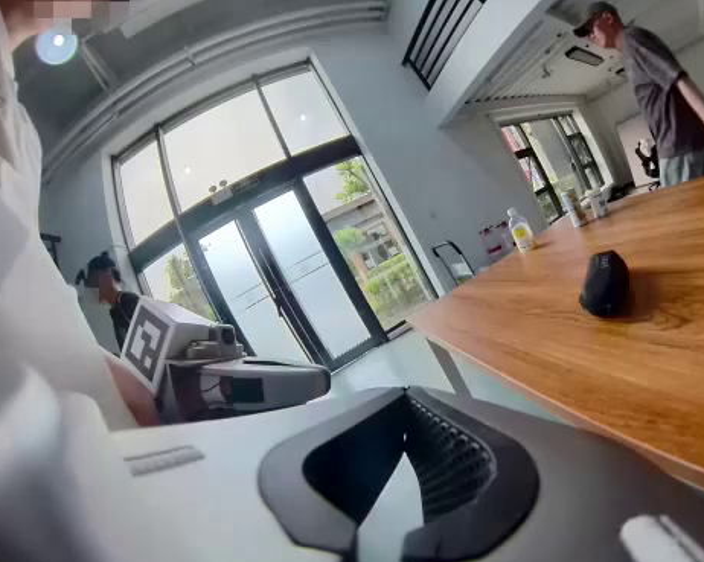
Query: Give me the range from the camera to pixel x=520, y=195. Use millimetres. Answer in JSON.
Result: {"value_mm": 2506}
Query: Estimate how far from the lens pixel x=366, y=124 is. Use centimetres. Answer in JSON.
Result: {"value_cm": 246.0}
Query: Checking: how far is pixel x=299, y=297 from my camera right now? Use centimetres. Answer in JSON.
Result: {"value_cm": 274.5}
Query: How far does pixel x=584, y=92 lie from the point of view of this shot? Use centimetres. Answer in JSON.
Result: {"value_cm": 207.7}
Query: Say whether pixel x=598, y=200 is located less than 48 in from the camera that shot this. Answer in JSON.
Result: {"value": true}
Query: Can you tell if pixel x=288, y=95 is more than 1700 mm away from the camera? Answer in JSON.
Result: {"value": true}
